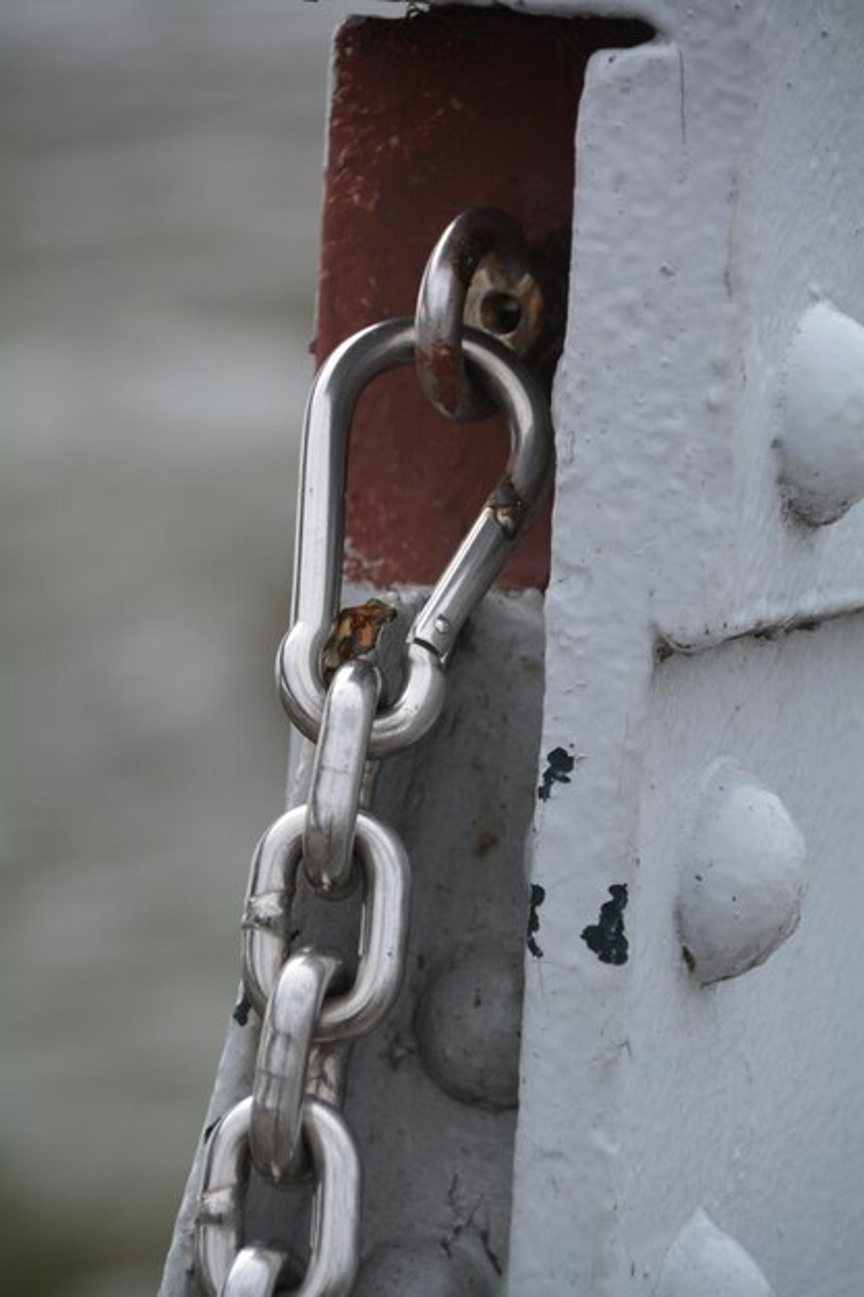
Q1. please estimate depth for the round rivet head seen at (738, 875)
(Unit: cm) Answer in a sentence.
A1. The camera is 54.5 cm from the round rivet head seen at (738, 875).

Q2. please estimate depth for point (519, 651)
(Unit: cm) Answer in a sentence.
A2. The camera is 57.3 cm from point (519, 651).

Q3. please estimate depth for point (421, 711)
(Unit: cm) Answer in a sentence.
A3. The camera is 52.7 cm from point (421, 711).

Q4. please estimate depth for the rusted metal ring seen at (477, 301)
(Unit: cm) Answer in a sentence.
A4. The camera is 56.8 cm from the rusted metal ring seen at (477, 301).

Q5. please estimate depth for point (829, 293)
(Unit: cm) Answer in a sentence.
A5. The camera is 54.6 cm from point (829, 293).

